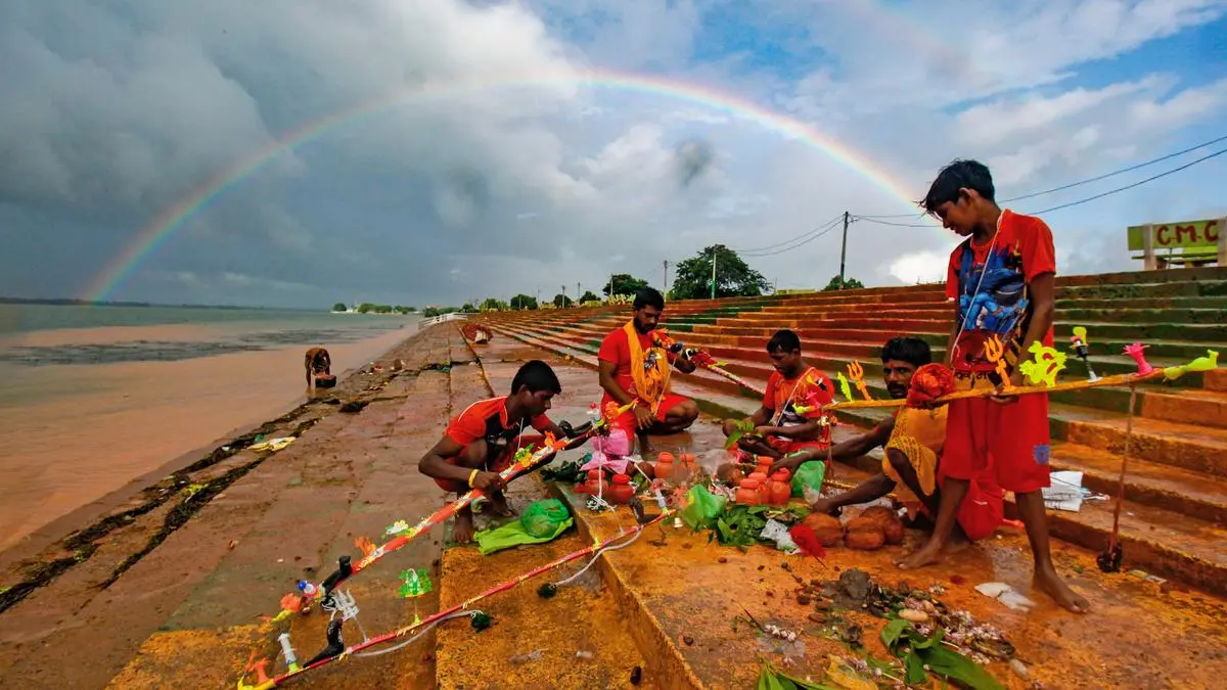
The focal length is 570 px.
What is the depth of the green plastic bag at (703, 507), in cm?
305.7
